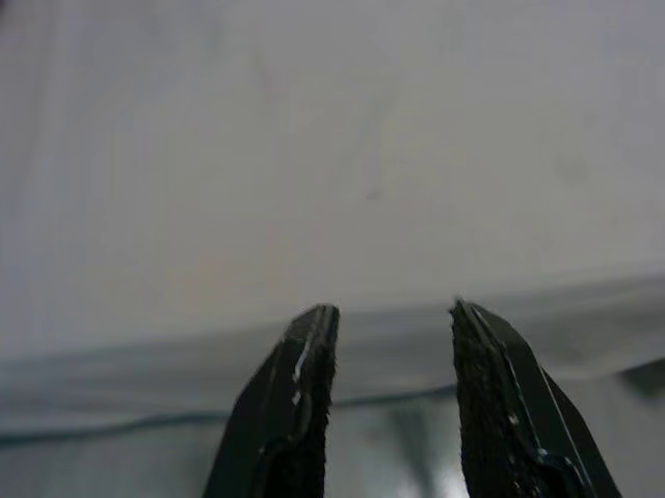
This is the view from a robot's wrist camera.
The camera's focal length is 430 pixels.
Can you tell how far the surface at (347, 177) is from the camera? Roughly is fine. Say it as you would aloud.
four hundred seven millimetres
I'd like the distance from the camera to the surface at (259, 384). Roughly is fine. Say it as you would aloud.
seventy-nine millimetres
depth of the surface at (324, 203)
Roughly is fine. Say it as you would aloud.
three hundred ninety-one millimetres
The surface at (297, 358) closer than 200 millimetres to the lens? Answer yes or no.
yes
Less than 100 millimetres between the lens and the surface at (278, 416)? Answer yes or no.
yes
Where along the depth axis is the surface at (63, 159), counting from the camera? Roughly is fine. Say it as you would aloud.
four hundred one millimetres
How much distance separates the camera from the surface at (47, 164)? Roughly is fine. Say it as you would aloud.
three hundred ninety-six millimetres
